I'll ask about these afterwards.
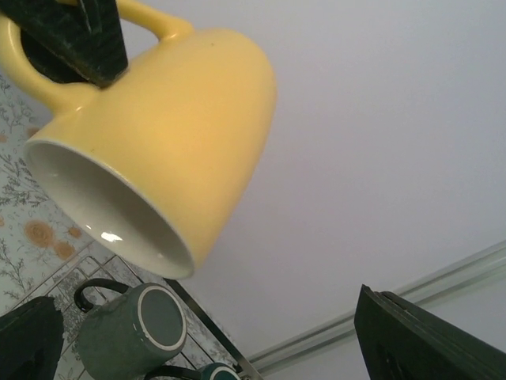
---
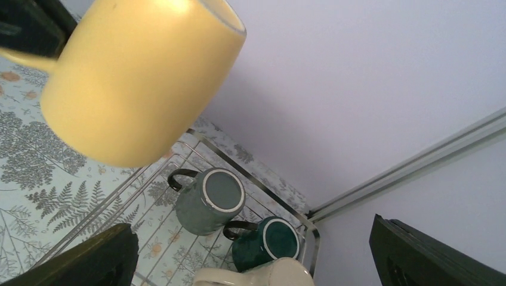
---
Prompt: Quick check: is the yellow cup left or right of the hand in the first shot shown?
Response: Left.

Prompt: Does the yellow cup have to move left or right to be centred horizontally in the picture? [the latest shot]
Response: Right.

